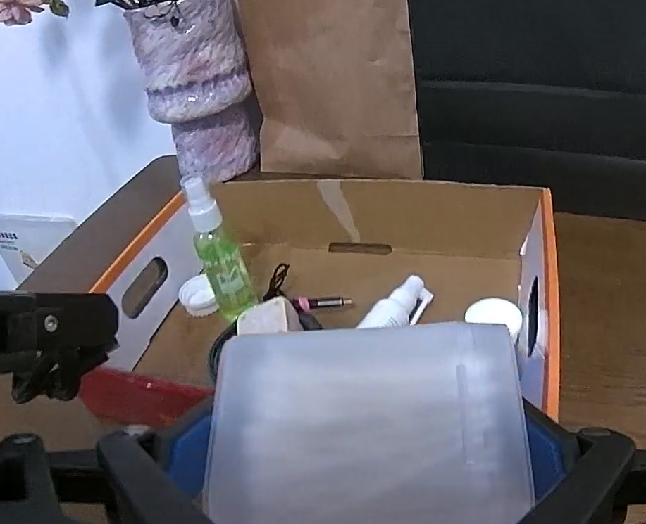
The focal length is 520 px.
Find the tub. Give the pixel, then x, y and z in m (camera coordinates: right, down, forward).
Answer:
(370,420), at (0.010, 0.036, 0.115)

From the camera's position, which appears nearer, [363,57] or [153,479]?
[153,479]

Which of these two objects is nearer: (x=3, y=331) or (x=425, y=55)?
(x=3, y=331)

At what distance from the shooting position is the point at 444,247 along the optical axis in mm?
447

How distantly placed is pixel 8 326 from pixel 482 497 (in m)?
0.118

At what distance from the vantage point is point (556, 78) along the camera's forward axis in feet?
1.337

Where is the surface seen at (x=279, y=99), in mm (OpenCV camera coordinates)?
(-54, -193, 601)

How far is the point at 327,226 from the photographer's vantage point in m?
0.476

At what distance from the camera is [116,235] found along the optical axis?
59.6 centimetres

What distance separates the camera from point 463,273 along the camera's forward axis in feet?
1.399

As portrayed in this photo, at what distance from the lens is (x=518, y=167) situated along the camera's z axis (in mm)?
469

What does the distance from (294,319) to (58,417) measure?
216 mm

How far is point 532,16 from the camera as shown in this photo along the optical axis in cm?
38.5

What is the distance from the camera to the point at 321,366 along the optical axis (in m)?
0.126

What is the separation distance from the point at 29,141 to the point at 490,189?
92.0 cm

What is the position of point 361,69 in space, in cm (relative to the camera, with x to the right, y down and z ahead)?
(3.7, -20.3, 52.3)

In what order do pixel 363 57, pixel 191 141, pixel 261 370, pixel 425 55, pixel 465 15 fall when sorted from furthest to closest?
pixel 191 141 > pixel 363 57 > pixel 425 55 > pixel 465 15 > pixel 261 370

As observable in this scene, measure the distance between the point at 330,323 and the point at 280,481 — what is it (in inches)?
11.83
